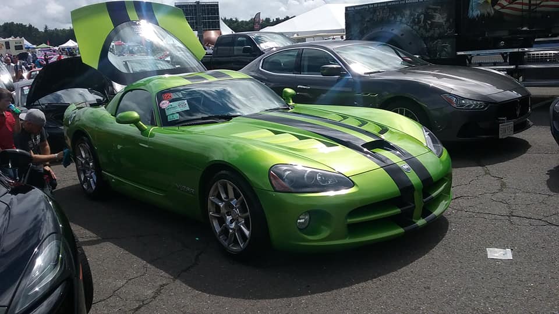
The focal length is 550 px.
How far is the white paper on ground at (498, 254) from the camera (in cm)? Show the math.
Opposite edges: (486, 253), (512, 254)
True size: about 17.3 cm
Apparent size = sqrt((512 - 486)^2 + (254 - 253)^2) = 26 px
Depth = focal length * true size / apparent size = 550 * 17.3 / 26 = 366.0 cm
